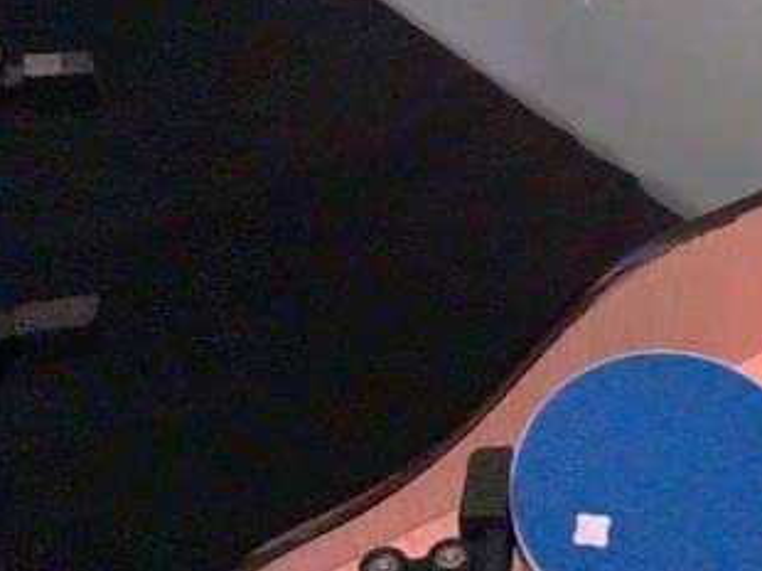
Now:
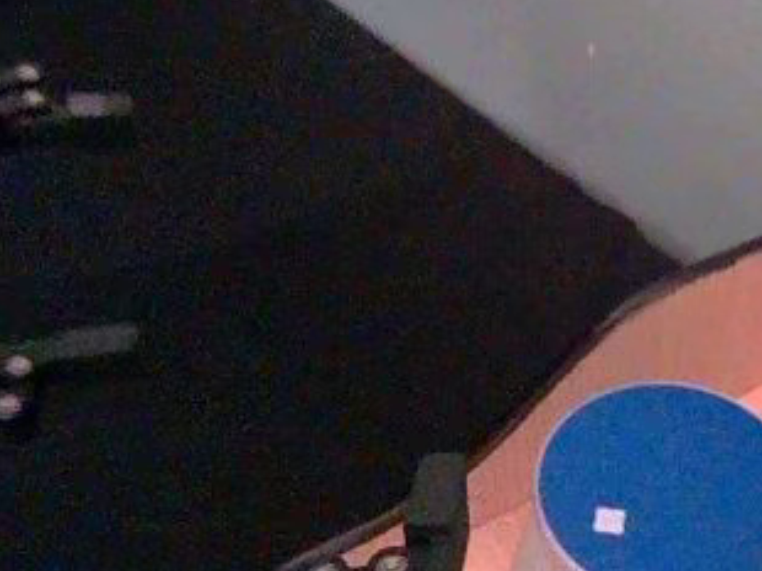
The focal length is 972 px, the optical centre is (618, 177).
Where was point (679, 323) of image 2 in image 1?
[676, 285]
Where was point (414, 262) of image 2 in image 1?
[408, 224]
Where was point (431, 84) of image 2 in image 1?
[426, 41]
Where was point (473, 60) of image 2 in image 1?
[467, 14]
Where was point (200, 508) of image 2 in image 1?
[188, 482]
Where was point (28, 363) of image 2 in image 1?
out of view
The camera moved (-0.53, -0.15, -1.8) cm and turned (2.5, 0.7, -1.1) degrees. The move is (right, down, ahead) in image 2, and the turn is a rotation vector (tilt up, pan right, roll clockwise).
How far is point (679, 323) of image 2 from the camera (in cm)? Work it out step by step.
Same point in image 1: (676, 285)
Lens distortion: small
Without the rotation = (676, 285) rotated by (-2.5, -0.7, 1.1) degrees = (662, 329)
Shift in x = 662 − 679 = -17 px
Pixels from centre = 662 − 618 = 44 px
Depth = (focal length × move right − pixels from centre × move ahead) / shift = (972 × (-0.53) − 44 × (-1.8)) / (-17) = (-515.16 − (-79.2)) / (-17) = -435.96 / (-17) = 25.6 cm
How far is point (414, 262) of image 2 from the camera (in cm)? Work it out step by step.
Same point in image 1: (408, 224)
Lens distortion: small
Without the rotation = (408, 224) rotated by (-2.5, -0.7, 1.1) degrees = (394, 263)
Shift in x = 394 − 414 = -20 px
Pixels from centre = 394 − 618 = -224 px
Depth = (focal length × move right − pixels from centre × move ahead) / shift = (972 × (-0.53) − (-224) × (-1.8)) / (-20) = (-515.16 − 403.2) / (-20) = -918.36 / (-20) = 45.9 cm
